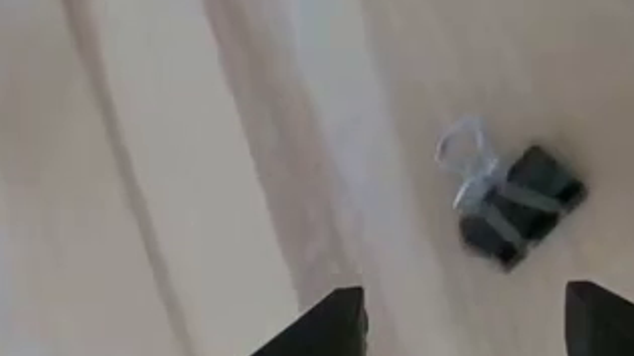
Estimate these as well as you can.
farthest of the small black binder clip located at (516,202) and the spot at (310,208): The spot at (310,208).
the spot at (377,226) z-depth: 0.192 meters.
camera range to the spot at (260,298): 0.210 meters.
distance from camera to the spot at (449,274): 0.186 meters.
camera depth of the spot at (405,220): 0.188 meters.
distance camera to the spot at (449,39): 0.176 meters.
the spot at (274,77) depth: 0.196 meters.
